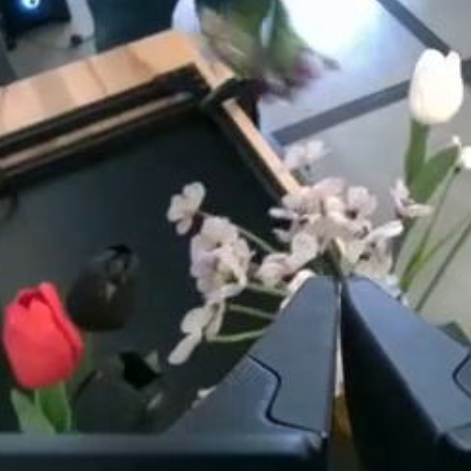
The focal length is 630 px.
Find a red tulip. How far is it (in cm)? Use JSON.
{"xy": [44, 343], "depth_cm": 27.1}
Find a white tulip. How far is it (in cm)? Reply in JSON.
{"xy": [435, 90], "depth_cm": 38.5}
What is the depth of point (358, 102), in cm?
206.1
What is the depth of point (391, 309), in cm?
9.1
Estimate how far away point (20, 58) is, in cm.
217.1
